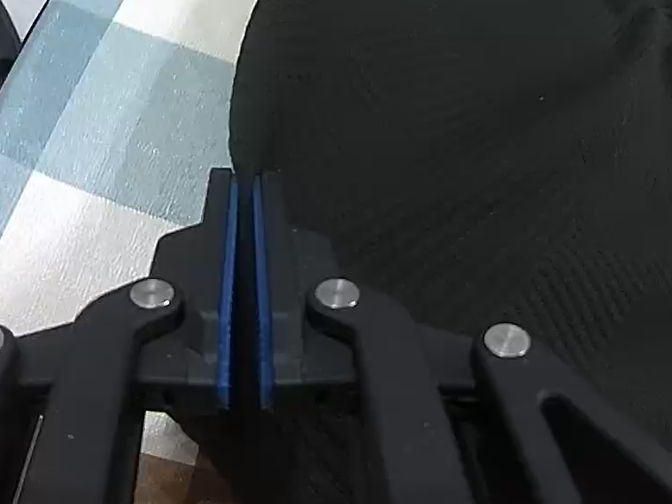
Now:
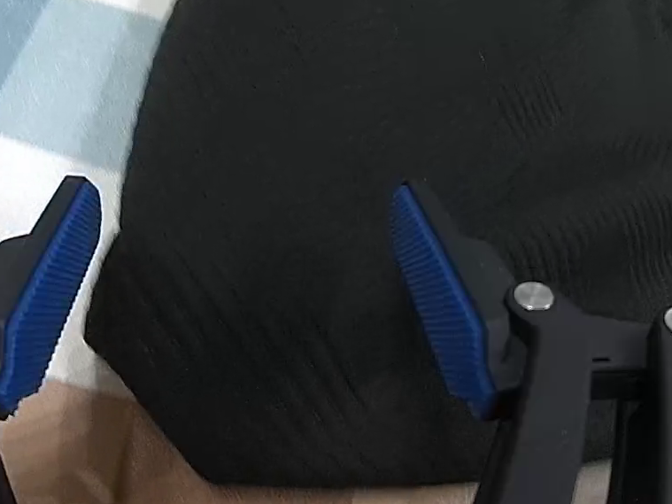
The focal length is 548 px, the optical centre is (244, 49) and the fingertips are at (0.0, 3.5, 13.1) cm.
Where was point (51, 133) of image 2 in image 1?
[108, 176]
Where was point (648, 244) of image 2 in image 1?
out of view
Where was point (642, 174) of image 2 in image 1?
out of view
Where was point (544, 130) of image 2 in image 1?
[588, 176]
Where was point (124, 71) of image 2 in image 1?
[187, 112]
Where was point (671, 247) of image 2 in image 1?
out of view
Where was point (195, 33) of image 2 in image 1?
[262, 74]
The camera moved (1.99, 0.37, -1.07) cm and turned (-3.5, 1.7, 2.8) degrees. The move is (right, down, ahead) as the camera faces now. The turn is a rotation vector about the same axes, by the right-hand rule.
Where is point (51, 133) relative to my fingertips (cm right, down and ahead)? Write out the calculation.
In image 1: (108, 176)
Lens distortion: too large to triangulate
Depth: about 17.7 cm
Right of the camera: about -6.6 cm
Down from the camera: about 2.8 cm
Offset = (right, down, depth) - fingertips = (-6.6, 2.8, 17.7) - (0.0, 3.5, 13.1) = (-6.6, -0.7, 4.6) cm
Between the fingers? no
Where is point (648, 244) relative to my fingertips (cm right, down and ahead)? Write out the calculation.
In image 1: out of view, so can't triangulate
Depth: about 18.5 cm
Right of the camera: about 18.2 cm
Down from the camera: about 8.8 cm
Offset = (right, down, depth) - fingertips = (18.2, 8.8, 18.5) - (0.0, 3.5, 13.1) = (18.2, 5.3, 5.4) cm
Between the fingers? no
